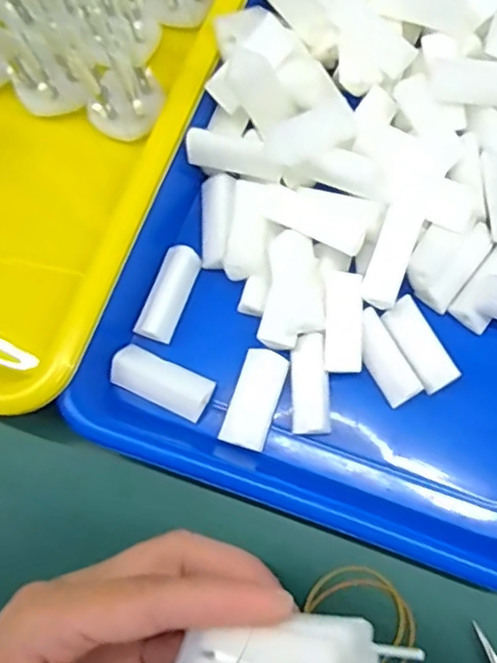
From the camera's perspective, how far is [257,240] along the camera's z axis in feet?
0.998

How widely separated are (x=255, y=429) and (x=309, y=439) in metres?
0.026

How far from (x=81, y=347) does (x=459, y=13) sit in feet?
0.791

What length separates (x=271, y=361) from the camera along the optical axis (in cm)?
30.3

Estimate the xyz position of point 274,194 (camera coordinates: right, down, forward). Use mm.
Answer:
(14, -65, 316)

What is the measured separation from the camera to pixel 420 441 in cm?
29.4

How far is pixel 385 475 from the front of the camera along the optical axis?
292mm

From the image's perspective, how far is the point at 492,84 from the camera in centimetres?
31.6

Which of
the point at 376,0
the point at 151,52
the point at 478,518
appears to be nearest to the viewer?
the point at 478,518

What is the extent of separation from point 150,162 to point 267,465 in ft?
0.492

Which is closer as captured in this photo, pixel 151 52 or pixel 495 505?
pixel 495 505

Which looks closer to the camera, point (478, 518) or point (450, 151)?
point (478, 518)

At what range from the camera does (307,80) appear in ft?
1.001

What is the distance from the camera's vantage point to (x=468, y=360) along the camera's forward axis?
0.303 metres

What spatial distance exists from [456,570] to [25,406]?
0.203 meters

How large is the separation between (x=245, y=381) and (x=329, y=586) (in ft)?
0.335

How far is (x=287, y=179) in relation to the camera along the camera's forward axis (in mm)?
321

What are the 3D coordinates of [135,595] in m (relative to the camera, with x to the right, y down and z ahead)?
(-0.034, 0.081, 0.196)

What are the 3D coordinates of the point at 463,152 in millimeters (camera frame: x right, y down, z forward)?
(110, -90, 320)

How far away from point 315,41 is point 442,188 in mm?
101

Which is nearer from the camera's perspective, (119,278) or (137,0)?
(119,278)

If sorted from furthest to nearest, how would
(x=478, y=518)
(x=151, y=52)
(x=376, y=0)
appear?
(x=151, y=52) > (x=376, y=0) > (x=478, y=518)

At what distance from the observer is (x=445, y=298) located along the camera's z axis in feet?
0.996
